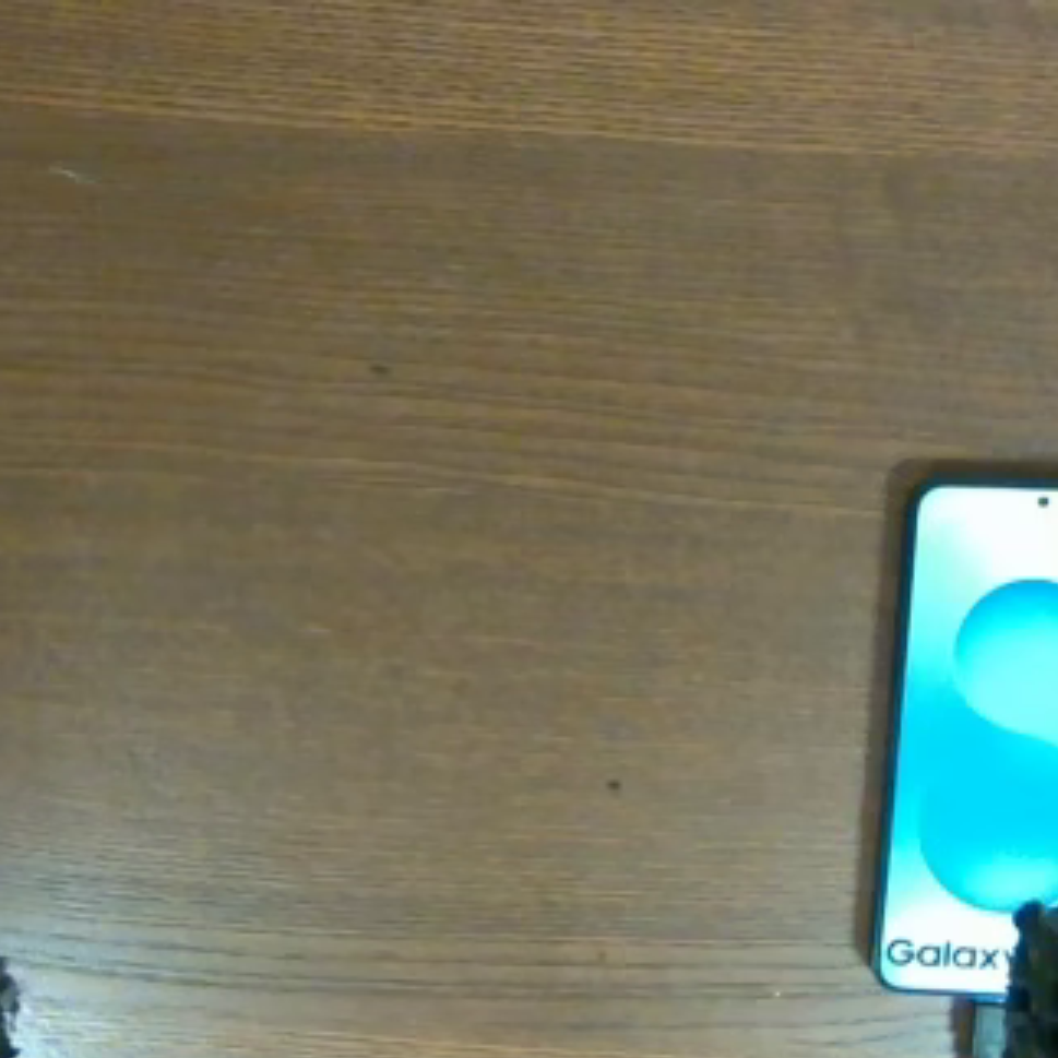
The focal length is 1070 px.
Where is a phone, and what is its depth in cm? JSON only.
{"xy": [1033, 587], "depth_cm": 31.4}
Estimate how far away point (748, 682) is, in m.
0.328
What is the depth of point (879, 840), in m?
0.333
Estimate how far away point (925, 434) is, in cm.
31.8
